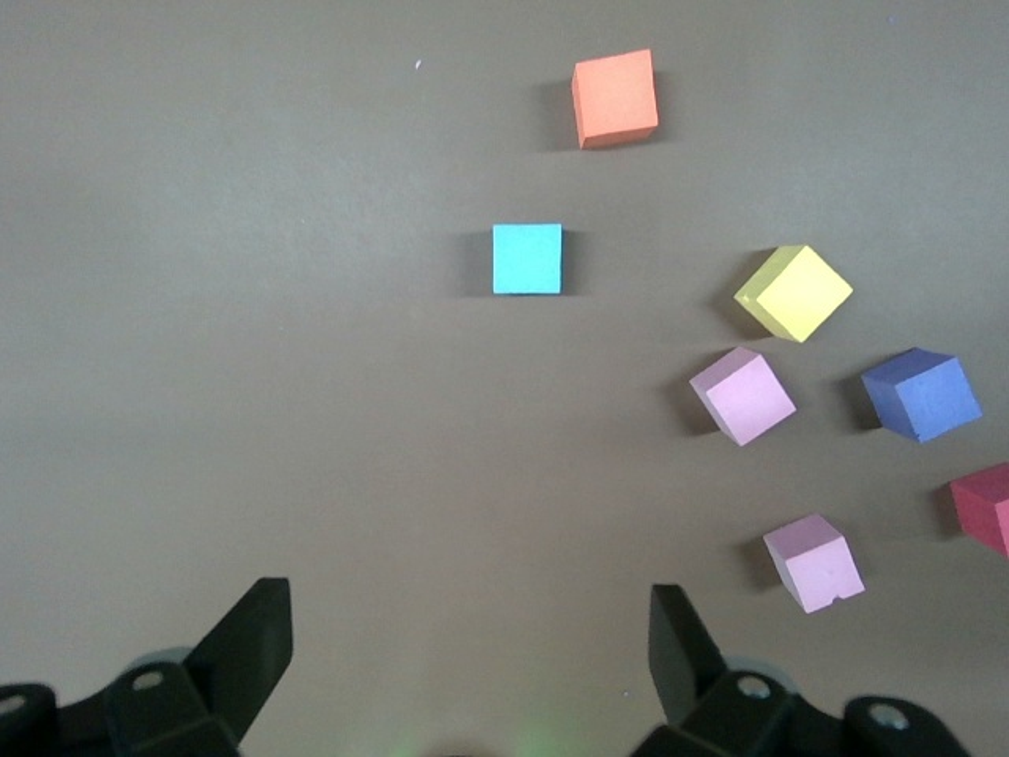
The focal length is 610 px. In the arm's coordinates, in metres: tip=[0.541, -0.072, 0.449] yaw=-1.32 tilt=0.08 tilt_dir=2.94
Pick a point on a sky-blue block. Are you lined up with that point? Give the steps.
Sky-blue block: pixel (525, 257)
Where the gripper would land: (514, 376)
Error right in the image ≈ 0.014 m
Error up in the image ≈ 0.113 m
Image right, in the arm's axes = (cos(yaw), sin(yaw)) = (cos(-1.32), sin(-1.32)) = (0.248, -0.969)
Image up, in the arm's axes = (-sin(yaw), cos(yaw)) = (0.969, 0.248)
Move = error right × image right + error up × image up = 0.014 × (0.248, -0.969) + 0.113 × (0.969, 0.248) = (0.113, 0.014) m
Goal = tip + move = (0.541, -0.072) + (0.113, 0.014) = (0.654, -0.058) m
Length of the move = √(0.113² + 0.014²) = 0.114 m
Lined up (within 0.02 m)? 0.114 ≥ 0.02, so no
